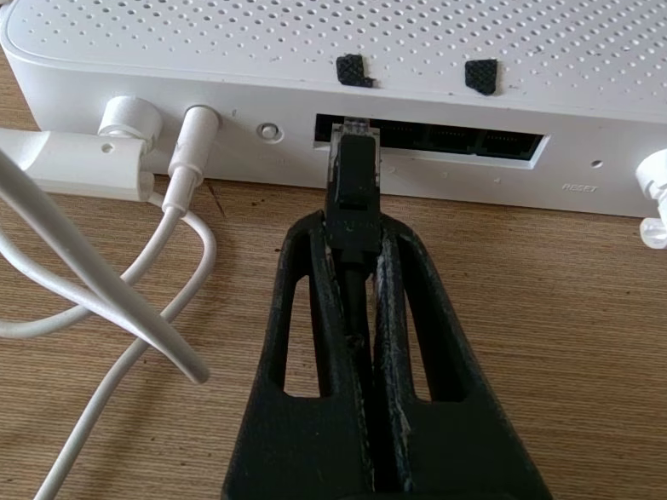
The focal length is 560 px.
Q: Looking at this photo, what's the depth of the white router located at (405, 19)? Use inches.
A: Approx. 5.4in
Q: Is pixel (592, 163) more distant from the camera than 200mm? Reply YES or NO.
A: NO
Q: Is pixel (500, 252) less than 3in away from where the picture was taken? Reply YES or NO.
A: NO
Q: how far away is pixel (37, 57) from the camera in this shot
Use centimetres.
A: Approx. 12.0cm
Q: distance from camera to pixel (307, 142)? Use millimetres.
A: Approx. 133mm
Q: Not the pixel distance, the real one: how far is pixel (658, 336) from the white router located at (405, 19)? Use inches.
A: Approx. 3.7in
